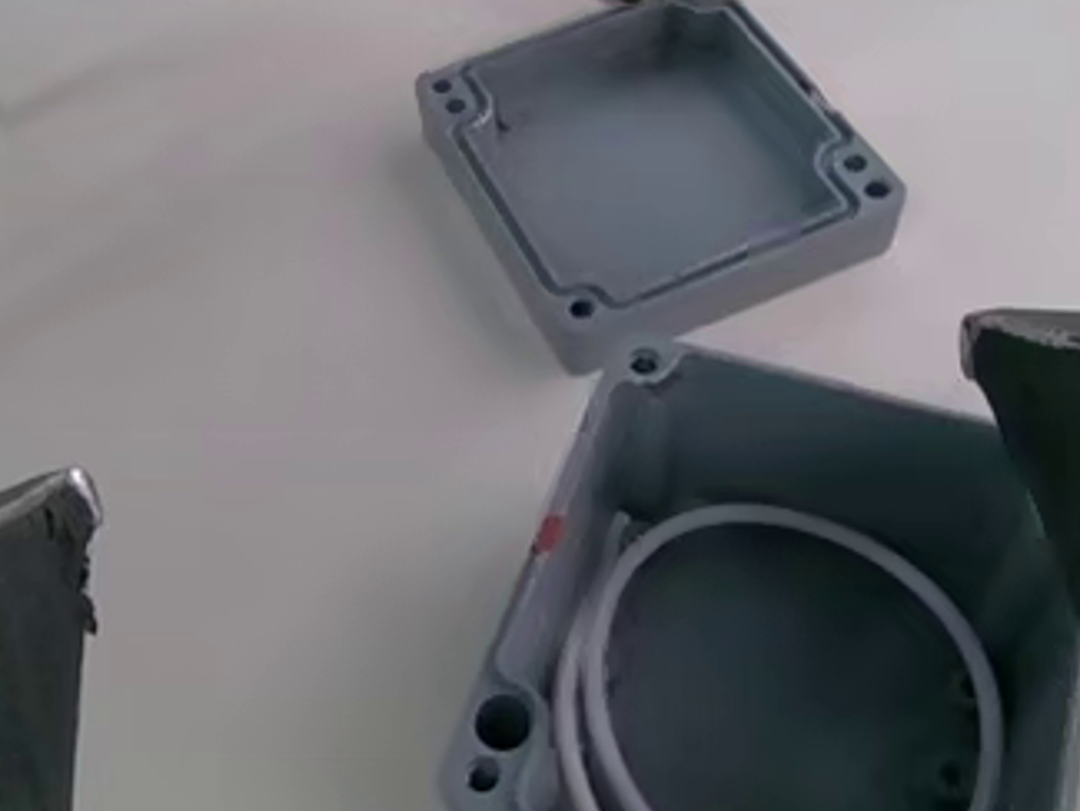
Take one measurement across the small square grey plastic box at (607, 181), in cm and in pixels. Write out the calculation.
Physical size: about 7.3 cm
Edges: (485, 231), (822, 96)
Apparent size = sqrt((822 - 485)^2 + (231 - 96)^2) = 363 px
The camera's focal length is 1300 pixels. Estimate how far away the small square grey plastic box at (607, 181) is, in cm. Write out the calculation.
Depth = focal length * physical size / apparent size = 1300 * 7.3 / 363 = 26.1 cm
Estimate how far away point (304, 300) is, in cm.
25.0
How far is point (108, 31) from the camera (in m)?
0.297
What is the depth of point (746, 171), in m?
0.261
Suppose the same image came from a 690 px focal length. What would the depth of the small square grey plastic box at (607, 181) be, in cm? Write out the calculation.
Depth = focal length * physical size / apparent size = 690 * 7.3 / 363 = 13.9 cm
